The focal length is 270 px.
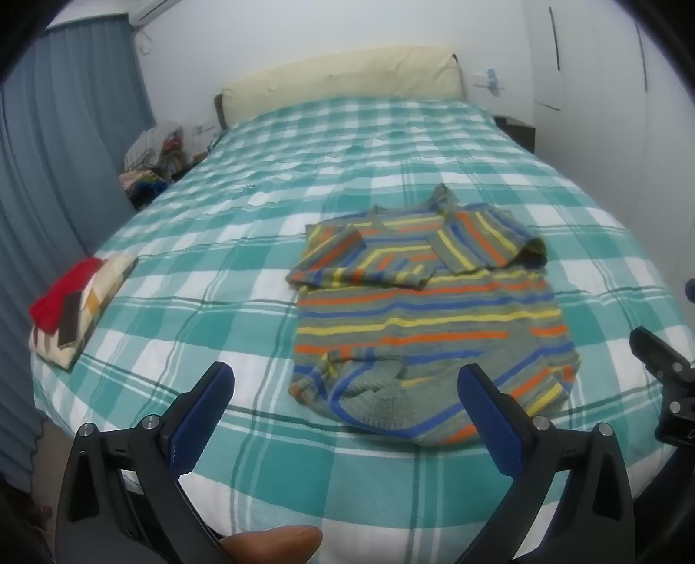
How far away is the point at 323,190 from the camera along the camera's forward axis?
0.657m

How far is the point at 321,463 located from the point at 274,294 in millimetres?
256

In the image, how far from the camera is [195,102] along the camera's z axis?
5.200ft

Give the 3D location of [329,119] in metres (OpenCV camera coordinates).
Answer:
(-0.078, -0.948, 1.298)

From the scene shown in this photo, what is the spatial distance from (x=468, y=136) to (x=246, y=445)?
1207mm

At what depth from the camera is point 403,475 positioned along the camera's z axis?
0.631 ft

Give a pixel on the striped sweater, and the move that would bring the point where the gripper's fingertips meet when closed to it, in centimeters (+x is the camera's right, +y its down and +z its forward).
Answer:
(430, 313), offset (10.8, -0.3, 18.9)

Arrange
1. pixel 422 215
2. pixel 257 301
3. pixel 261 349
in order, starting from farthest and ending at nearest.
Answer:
pixel 422 215 → pixel 257 301 → pixel 261 349

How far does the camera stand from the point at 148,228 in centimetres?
80.2

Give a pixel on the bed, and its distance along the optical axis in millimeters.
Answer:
(261,182), 821 millimeters

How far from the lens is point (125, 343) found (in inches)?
14.66

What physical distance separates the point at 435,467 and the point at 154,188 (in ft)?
7.700

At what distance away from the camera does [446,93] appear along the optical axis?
1260 millimetres

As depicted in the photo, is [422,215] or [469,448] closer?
[469,448]

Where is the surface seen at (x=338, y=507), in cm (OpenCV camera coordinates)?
(-0.4, 19.6, 17.8)

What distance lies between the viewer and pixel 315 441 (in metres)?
0.231

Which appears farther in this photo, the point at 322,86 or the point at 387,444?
the point at 322,86

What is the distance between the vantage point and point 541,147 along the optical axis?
54.37 inches

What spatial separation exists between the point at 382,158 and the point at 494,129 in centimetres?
69.9
